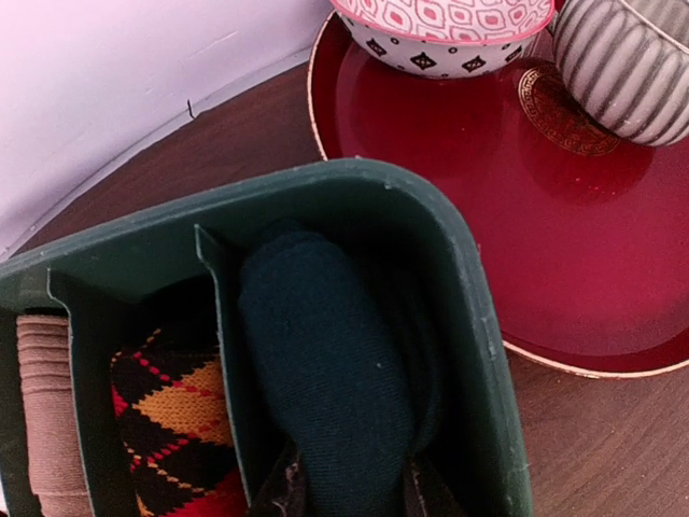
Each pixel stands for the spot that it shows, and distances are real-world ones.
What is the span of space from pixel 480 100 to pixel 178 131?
182 mm

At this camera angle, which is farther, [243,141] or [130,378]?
[243,141]

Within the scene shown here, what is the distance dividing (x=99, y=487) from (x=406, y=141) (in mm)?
198

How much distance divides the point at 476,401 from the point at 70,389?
0.140 metres

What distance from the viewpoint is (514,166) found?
0.171 m

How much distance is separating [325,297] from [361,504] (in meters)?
0.046

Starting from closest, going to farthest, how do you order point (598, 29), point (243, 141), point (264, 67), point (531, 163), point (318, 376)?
point (318, 376) < point (598, 29) < point (531, 163) < point (243, 141) < point (264, 67)

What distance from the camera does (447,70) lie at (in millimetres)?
149

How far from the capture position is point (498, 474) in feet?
0.215

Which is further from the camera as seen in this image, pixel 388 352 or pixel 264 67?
pixel 264 67

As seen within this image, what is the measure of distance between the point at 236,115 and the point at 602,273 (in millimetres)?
219

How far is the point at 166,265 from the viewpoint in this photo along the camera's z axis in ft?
0.350

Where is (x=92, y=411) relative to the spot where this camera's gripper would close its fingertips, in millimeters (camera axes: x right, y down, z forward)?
(-86, -3, 0)

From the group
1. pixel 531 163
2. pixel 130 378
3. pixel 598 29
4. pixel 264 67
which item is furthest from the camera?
pixel 264 67

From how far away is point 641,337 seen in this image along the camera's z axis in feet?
0.449

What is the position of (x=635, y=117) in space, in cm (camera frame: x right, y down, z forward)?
(14.1, -6.8, 13.3)

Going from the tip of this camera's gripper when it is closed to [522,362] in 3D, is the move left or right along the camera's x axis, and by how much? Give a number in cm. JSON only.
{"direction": "right", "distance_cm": 7.5}

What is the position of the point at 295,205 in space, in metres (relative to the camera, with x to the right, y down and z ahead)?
(-0.014, -0.013, 0.092)

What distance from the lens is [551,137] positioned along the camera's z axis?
17.4 centimetres

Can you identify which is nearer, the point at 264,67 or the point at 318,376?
the point at 318,376

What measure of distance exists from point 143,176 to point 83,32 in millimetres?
95

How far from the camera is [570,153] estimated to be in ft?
0.559

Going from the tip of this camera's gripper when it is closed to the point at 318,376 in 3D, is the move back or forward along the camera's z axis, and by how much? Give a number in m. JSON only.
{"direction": "back", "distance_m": 0.021}

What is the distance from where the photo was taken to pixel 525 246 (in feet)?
0.517

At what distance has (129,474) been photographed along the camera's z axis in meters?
0.095

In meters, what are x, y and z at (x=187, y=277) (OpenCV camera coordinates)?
(-0.055, 0.007, 0.116)

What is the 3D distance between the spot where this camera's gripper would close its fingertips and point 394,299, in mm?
45
